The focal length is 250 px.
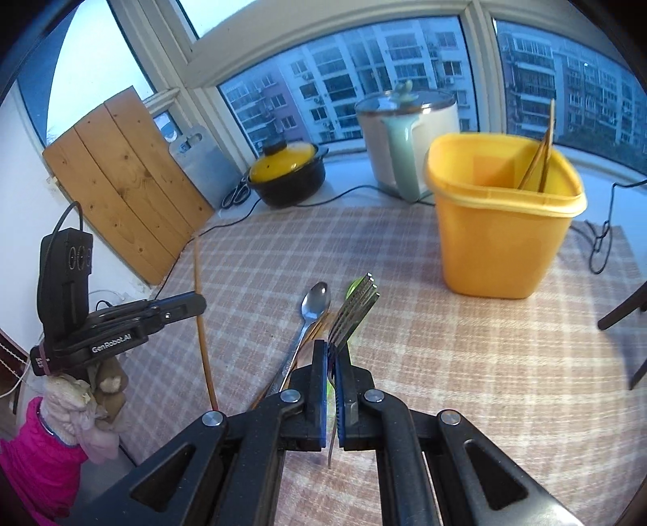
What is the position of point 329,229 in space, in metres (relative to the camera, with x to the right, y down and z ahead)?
(0.007, -0.083, 0.389)

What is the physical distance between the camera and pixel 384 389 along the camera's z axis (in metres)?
0.214

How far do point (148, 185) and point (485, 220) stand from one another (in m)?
0.625

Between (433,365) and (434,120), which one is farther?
(434,120)

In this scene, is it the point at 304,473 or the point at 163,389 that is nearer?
the point at 304,473

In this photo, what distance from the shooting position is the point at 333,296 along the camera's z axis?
30.7cm

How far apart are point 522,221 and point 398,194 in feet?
0.856

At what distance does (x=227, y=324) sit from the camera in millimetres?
337

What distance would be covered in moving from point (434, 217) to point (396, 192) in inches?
3.35

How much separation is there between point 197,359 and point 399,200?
39.8cm

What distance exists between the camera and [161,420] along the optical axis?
266mm

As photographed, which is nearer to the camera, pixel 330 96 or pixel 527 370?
pixel 527 370

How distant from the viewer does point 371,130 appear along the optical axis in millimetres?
317

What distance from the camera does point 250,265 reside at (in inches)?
15.87

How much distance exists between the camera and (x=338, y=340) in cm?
11.2

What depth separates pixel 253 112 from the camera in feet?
1.836

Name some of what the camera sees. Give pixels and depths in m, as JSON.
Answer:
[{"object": "yellow plastic utensil bin", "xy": [502, 239], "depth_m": 0.156}, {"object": "silver metal fork", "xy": [354, 307], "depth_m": 0.110}, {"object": "silver metal spoon", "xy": [313, 305], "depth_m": 0.294}]

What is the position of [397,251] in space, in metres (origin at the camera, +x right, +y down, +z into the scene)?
(0.095, -0.039, 0.313)
